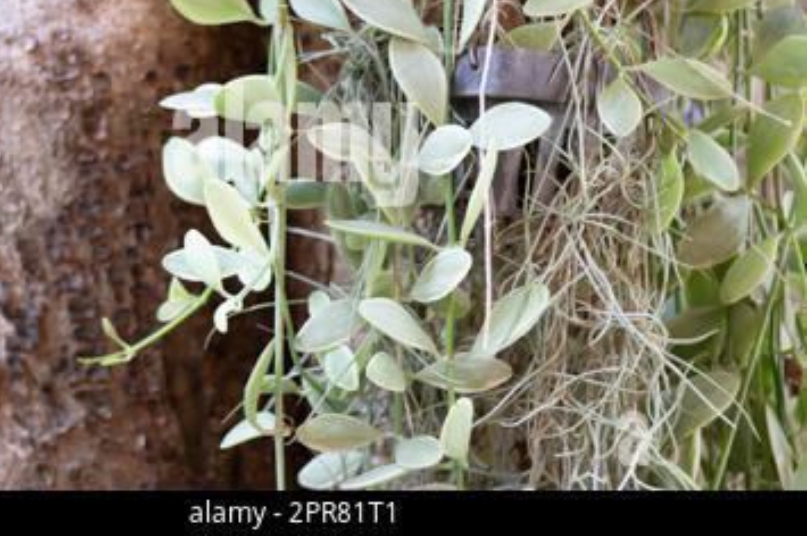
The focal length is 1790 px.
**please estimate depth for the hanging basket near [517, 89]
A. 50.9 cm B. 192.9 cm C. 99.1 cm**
A. 50.9 cm

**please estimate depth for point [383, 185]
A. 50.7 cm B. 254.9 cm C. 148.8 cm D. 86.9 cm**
A. 50.7 cm

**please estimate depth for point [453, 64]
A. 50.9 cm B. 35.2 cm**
A. 50.9 cm

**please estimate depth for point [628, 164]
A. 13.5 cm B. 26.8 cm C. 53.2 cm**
C. 53.2 cm

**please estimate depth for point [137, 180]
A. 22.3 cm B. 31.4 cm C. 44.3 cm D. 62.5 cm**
D. 62.5 cm

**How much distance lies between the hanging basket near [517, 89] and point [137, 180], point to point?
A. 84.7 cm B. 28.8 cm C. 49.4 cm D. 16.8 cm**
D. 16.8 cm

